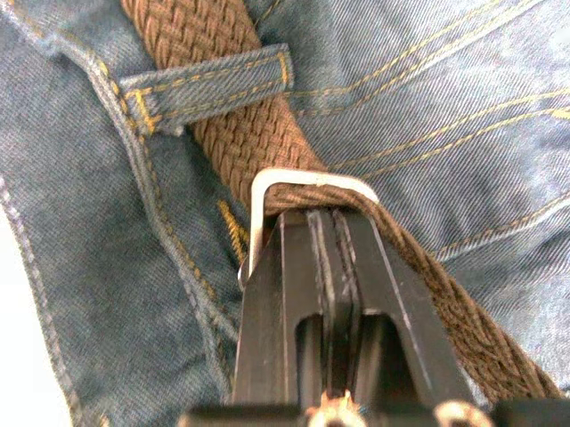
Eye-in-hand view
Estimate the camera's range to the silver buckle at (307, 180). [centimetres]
Approximately 8.3 centimeters
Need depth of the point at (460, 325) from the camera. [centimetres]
Approximately 8.0 centimeters
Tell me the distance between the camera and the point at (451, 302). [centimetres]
Approximately 7.8 centimeters
